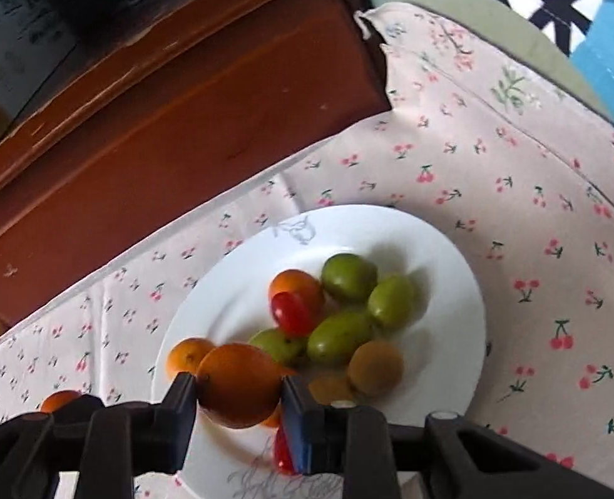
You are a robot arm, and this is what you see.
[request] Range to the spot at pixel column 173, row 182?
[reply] 37.4 cm
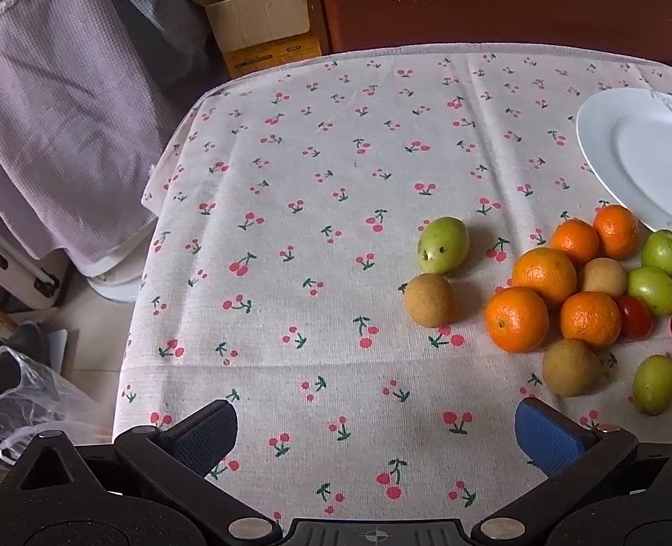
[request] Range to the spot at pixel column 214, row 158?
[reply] 33.2 cm
